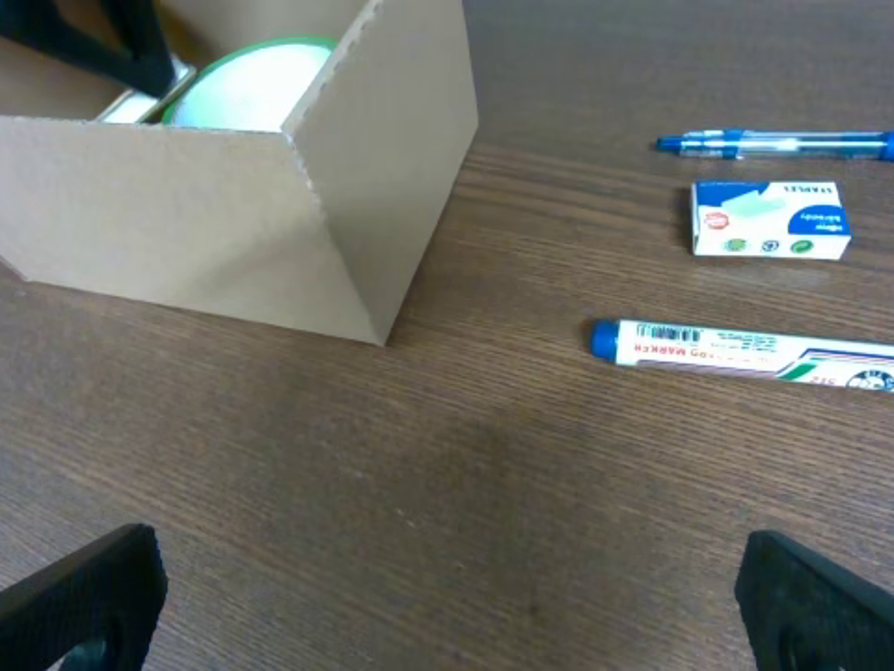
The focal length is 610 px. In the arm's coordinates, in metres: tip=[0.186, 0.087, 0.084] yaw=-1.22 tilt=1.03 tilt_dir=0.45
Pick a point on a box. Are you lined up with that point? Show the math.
Box: at (261, 226)
Spot straight below the gripper: (504, 638)
Gap right in the picture: about -0.067 m
Gap up in the picture: about 0.109 m
Picture right, in the arm's axes = (cos(yaw), sin(yaw)) = (cos(-1.22), sin(-1.22)) = (0.344, -0.939)
Picture up, in the arm's axes = (-sin(yaw), cos(yaw)) = (0.939, 0.344)
Move = gap right * picture right + gap up * picture up = -0.067 * (0.344, -0.939) + 0.109 * (0.939, 0.344) = (0.079, 0.100) m
Goal = tip + move = (0.186, 0.087) + (0.079, 0.100) = (0.265, 0.187) m
Distance to move = sqrt(0.079^2 + 0.100^2) = 0.127 m
Lined up (within 0.02 m)? 0.127 >= 0.02, so no
